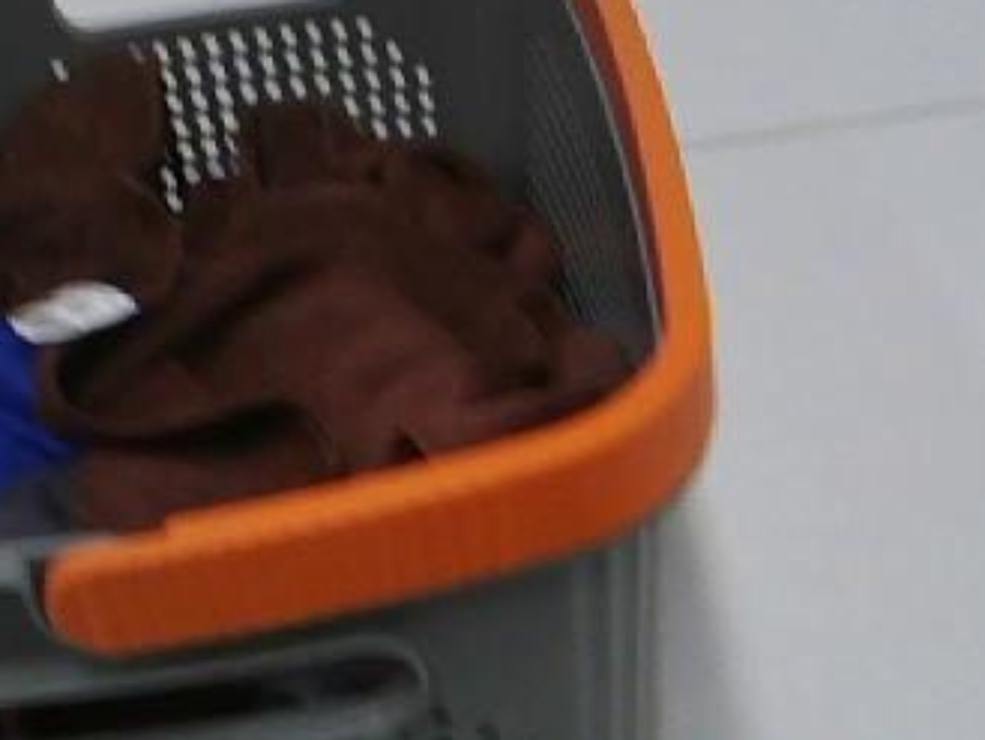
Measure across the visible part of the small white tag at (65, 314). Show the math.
Physical size ≈ 3.5 cm
Endpoints: (17, 332), (121, 294)
Apparent size = √((121 − 17)² + (332 − 294)²) = 111 px
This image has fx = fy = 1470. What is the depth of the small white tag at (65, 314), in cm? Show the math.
Depth = focal length × physical size ÷ apparent size = 1470 × 3.5 ÷ 111 = 46.4 cm
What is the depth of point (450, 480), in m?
0.29
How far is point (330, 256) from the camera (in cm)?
51.9
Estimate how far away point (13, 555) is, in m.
0.29
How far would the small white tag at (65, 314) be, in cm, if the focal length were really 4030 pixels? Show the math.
Depth = focal length × physical size ÷ apparent size = 4030 × 3.5 ÷ 111 = 127.1 cm
